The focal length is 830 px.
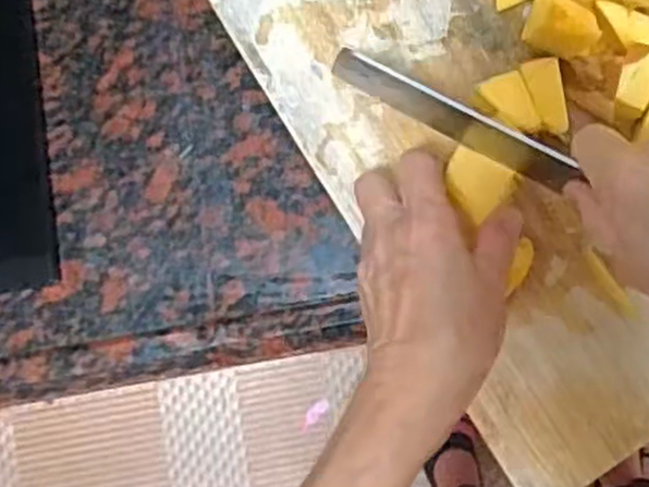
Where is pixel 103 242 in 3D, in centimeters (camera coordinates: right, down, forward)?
(-12.2, -0.1, 50.0)

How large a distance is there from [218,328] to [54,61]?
0.597 ft

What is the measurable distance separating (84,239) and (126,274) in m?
0.03

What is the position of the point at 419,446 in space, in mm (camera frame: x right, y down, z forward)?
(39, 81, 331)

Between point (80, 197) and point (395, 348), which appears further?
point (80, 197)

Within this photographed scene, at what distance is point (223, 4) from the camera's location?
1.547 feet

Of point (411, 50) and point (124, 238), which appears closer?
point (411, 50)

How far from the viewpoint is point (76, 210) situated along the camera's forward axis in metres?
0.50

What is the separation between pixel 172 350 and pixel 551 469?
22.0 centimetres

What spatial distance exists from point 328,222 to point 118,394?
3.062 feet

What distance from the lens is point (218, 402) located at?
51.26 inches

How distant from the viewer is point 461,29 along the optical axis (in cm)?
44.8

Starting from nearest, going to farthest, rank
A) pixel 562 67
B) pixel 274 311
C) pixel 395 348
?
1. pixel 395 348
2. pixel 562 67
3. pixel 274 311

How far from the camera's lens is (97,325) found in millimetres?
498

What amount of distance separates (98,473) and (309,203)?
983 millimetres

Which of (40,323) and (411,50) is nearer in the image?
(411,50)

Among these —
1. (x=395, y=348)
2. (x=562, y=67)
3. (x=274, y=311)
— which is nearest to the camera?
(x=395, y=348)

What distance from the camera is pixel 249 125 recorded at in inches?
19.36

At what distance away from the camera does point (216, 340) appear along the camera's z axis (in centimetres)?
48.7

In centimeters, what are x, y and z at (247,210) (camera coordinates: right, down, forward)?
(-4.2, -1.9, 48.7)

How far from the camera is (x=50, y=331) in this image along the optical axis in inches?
19.76

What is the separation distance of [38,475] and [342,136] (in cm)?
107.5

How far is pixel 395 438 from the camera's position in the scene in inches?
13.00
